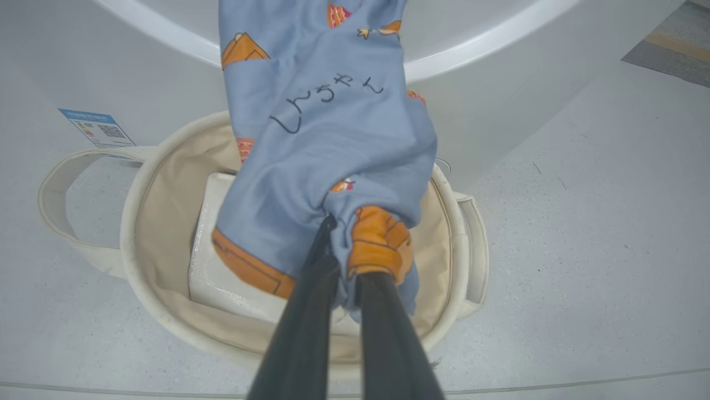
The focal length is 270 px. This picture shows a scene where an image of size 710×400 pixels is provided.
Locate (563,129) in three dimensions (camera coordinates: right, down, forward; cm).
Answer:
(56.4, -17.3, 71.5)

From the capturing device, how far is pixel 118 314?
37.0 centimetres

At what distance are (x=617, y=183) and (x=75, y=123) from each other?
109.2cm

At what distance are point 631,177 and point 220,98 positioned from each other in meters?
0.968

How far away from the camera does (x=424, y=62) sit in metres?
0.261

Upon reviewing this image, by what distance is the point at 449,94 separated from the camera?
0.277 m

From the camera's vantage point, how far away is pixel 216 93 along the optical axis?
283mm

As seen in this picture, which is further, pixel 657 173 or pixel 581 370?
pixel 657 173

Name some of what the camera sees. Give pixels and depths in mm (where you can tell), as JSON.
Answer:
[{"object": "blue sticker", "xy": [96, 127], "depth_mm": 349}, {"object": "flat white sheet", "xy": [202, 266]}, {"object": "clothes", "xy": [327, 127]}, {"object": "basket", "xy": [131, 222]}]

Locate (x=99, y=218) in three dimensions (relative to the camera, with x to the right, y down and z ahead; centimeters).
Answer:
(-40.6, 3.8, 41.9)

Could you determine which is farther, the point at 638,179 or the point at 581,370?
the point at 638,179

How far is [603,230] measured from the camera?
591mm

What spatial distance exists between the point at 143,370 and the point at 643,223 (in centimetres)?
103.1

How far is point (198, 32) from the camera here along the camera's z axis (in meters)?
0.245

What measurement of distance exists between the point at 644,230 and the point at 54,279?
3.800ft

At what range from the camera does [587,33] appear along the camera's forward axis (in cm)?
21.2

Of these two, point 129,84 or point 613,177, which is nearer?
point 129,84

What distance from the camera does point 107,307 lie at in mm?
370
